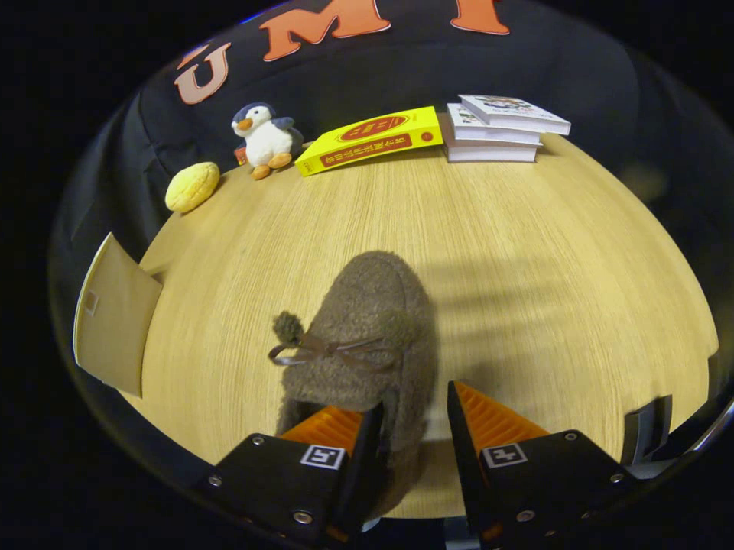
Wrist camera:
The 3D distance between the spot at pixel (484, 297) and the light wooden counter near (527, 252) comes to 78 mm.
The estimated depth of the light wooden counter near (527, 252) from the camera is 210 mm.
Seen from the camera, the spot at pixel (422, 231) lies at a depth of 259 mm.
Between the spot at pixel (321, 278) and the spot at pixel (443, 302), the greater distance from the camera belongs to the spot at pixel (321, 278).
